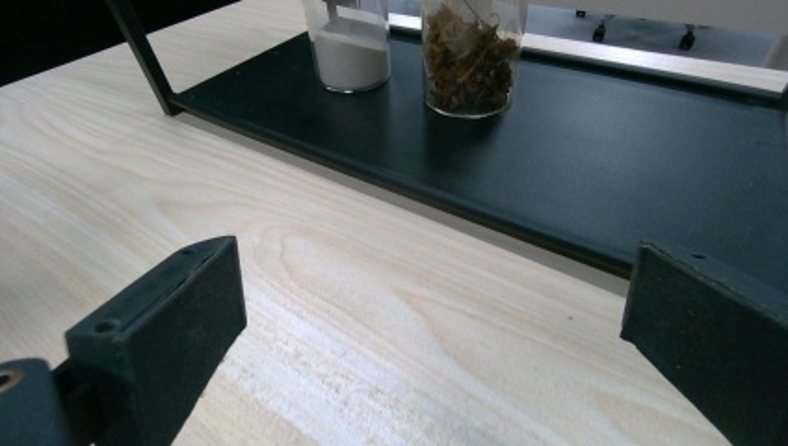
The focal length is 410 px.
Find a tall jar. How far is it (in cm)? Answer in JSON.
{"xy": [471, 28], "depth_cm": 23.2}
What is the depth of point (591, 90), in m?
0.293
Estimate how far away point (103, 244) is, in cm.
21.4
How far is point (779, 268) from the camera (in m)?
0.172
